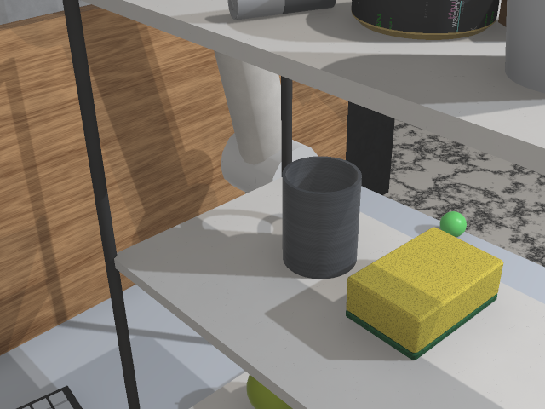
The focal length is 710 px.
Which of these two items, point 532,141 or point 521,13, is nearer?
point 532,141

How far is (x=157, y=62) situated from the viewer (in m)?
0.898

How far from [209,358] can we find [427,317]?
1.437 ft

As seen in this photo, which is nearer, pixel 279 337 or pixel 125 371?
pixel 279 337

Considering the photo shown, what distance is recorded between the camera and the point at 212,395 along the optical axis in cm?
81.2

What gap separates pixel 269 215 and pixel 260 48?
1.064ft

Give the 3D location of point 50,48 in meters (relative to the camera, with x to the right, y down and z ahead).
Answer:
(-0.245, -0.171, 0.788)

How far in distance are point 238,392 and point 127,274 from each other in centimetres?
26.3

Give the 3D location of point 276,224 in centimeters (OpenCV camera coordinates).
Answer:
(0.4, 1.9, 67.6)

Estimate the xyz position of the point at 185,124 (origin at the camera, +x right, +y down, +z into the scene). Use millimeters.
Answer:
(-119, -108, 968)

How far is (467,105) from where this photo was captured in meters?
0.312

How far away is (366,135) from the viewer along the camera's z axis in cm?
265.5

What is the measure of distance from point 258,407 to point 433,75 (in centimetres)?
51.4

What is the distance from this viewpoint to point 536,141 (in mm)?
280

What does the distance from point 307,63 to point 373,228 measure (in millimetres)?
331

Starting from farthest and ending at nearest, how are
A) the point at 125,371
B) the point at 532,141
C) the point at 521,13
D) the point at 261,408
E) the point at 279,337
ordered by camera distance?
the point at 261,408, the point at 125,371, the point at 279,337, the point at 521,13, the point at 532,141

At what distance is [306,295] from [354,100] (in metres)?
0.272

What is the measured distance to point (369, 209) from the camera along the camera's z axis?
1180 millimetres

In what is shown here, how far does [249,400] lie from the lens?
805 mm

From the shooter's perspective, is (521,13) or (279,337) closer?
(521,13)

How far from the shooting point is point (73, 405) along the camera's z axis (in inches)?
31.48

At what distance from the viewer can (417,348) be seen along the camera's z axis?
51.0cm

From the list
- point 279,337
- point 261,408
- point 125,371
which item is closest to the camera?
point 279,337
